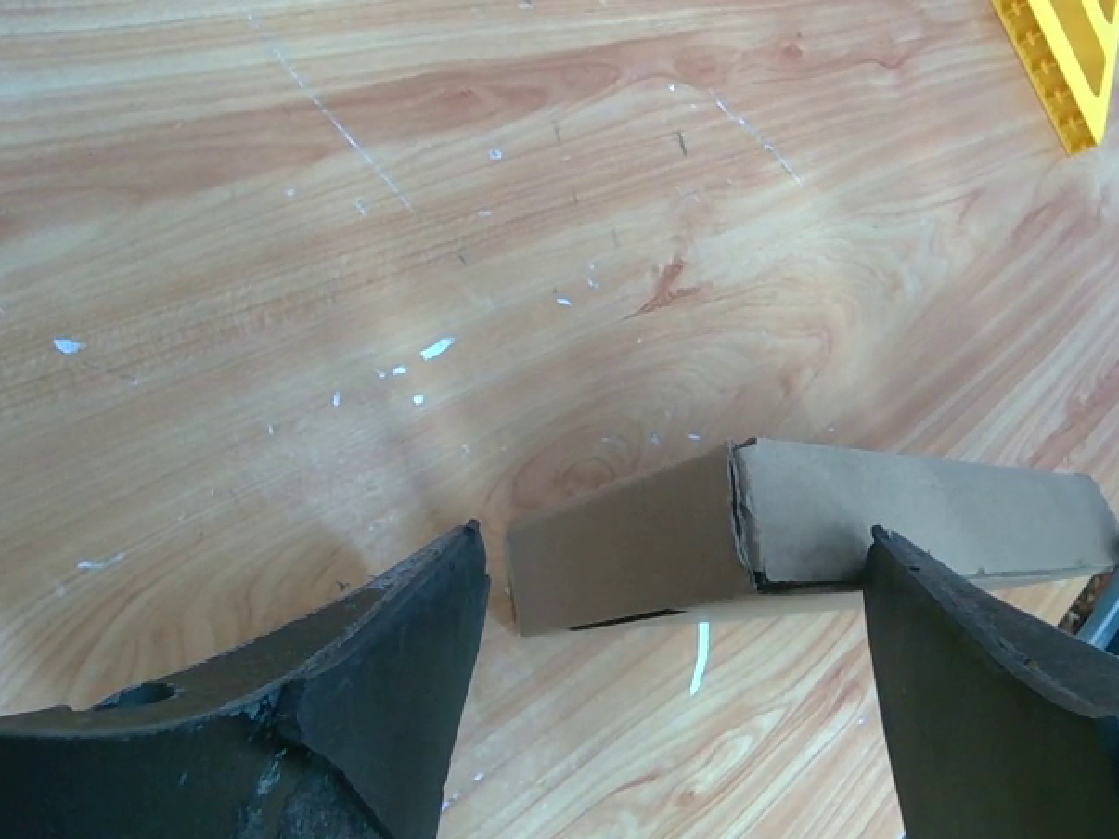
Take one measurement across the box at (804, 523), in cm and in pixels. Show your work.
True size ≈ 15.2 cm
Edges: (506, 549), (1104, 497)
Size in the image = √((1104 - 506)² + (549 - 497)²) = 600 px
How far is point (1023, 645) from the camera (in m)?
0.093
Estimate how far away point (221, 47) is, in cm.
16.6
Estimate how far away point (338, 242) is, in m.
0.177
